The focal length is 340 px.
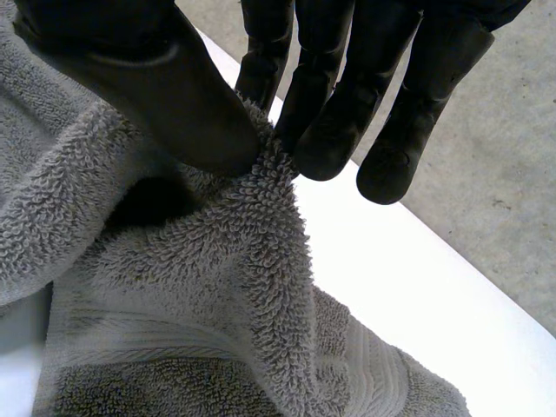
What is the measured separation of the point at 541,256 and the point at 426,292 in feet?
0.761

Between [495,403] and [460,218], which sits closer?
[495,403]

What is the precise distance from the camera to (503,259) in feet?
1.860

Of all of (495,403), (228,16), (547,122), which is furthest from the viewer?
(228,16)

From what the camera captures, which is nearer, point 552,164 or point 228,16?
point 552,164

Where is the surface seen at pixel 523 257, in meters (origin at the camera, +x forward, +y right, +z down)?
(0.552, 0.405, 0.085)

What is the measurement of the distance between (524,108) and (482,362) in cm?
37.0

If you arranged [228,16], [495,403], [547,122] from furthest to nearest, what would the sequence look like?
1. [228,16]
2. [547,122]
3. [495,403]

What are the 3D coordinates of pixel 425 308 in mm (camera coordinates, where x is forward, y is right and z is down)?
(438, 193, 133)

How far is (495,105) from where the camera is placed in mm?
523

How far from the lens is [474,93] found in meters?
0.533

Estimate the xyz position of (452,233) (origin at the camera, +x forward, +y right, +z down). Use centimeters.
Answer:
(59.8, 31.1, 4.9)

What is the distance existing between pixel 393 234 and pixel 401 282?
95 mm

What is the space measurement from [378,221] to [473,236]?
7.35 inches

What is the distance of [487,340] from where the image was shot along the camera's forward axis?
1.496 feet

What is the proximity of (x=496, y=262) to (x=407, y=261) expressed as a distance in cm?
19.9

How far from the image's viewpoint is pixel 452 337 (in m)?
0.424

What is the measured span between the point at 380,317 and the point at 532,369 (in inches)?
10.06

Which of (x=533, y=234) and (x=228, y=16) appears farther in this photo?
(x=228, y=16)

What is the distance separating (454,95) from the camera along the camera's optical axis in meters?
0.548

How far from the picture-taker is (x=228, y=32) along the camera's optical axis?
0.730m

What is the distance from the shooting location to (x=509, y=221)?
0.550 meters

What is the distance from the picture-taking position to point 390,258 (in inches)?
18.88
